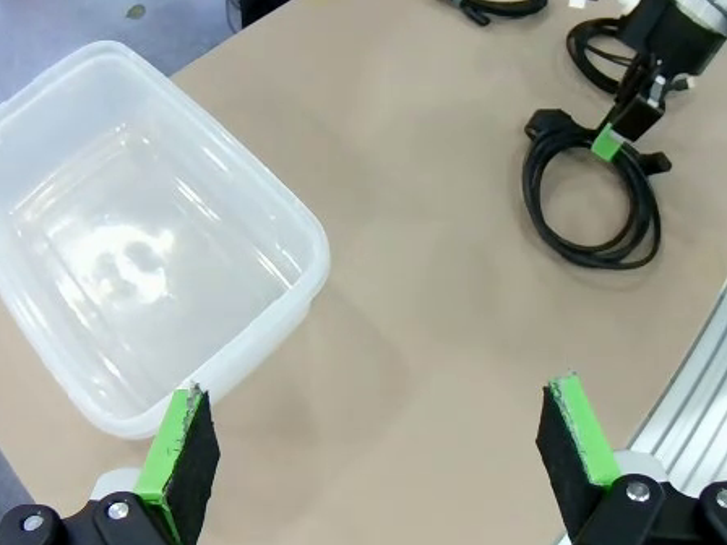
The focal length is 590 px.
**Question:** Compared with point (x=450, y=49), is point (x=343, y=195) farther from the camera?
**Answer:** Nope

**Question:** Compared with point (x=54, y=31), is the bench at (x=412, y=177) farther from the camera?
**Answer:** Nope

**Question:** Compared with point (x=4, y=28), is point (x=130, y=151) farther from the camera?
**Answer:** Nope

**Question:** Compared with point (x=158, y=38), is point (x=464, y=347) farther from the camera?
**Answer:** Nope

